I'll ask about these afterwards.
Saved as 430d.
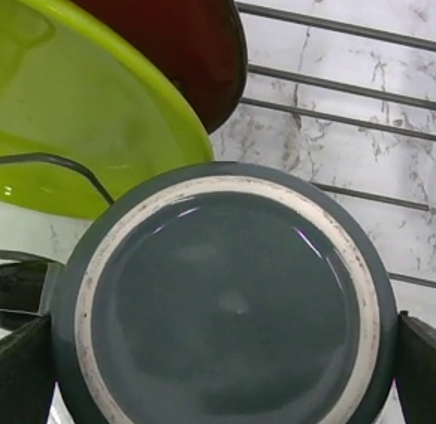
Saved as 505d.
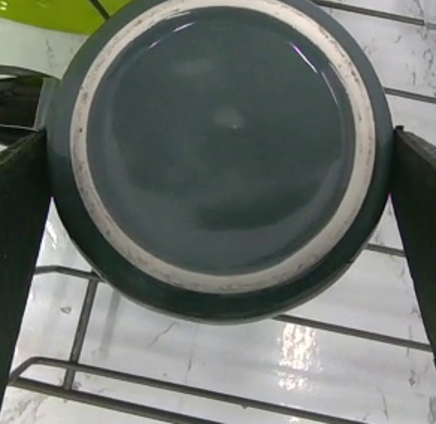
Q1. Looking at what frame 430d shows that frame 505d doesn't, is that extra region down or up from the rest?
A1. up

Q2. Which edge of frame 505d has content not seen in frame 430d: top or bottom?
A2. bottom

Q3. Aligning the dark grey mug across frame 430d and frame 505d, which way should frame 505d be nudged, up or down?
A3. down

